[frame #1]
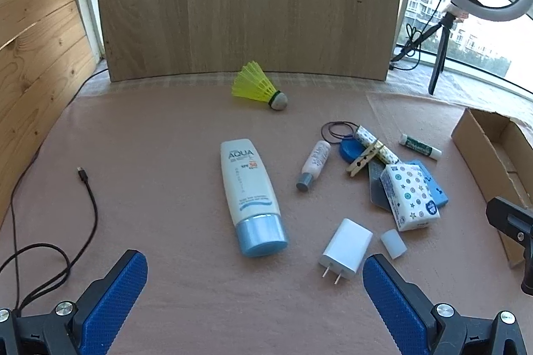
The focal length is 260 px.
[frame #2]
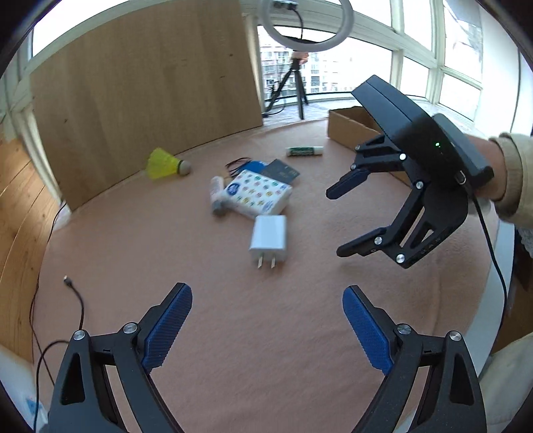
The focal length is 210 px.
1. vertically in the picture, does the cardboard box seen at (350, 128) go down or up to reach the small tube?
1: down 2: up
1
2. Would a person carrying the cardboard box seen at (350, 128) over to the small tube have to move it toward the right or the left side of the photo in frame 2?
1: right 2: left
2
